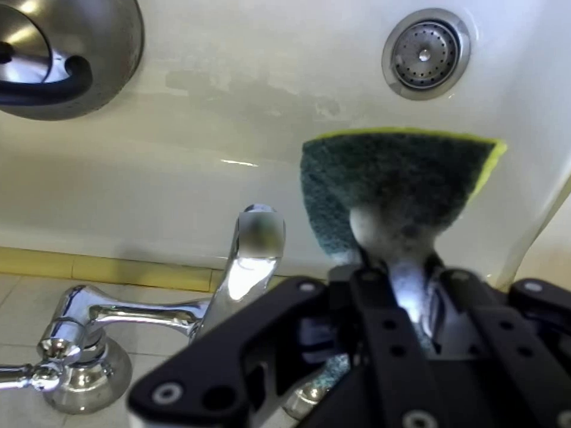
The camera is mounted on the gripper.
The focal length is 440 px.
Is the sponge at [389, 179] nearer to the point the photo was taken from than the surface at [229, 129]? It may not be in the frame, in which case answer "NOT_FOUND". Yes.
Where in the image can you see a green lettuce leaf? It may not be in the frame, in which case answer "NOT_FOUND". NOT_FOUND
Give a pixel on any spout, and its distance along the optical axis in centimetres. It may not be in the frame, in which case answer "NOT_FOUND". [243, 282], 24 cm
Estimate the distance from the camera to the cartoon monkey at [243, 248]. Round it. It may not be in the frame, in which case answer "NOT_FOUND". NOT_FOUND
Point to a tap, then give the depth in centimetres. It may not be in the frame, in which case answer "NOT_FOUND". [148, 314], 35 cm
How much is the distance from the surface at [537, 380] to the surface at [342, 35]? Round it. 51 cm.
